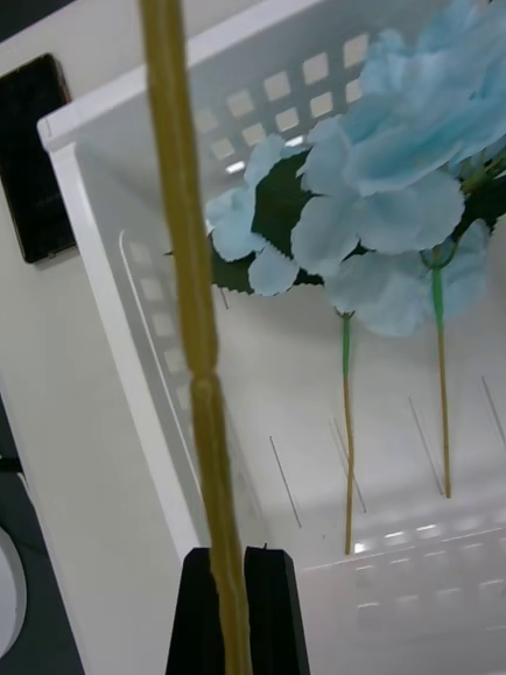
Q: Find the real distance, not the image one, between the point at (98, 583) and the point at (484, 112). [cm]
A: 44.3 cm
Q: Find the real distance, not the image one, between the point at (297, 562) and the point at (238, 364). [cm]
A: 15.9 cm
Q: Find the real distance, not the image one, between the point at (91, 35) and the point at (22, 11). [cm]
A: 7.6 cm
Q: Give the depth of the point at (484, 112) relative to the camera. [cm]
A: 18.7 cm
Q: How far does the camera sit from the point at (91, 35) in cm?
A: 38.0 cm
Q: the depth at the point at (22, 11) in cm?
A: 39.4 cm
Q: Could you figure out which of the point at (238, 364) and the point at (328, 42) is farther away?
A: the point at (238, 364)
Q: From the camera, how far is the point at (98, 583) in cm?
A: 40.1 cm
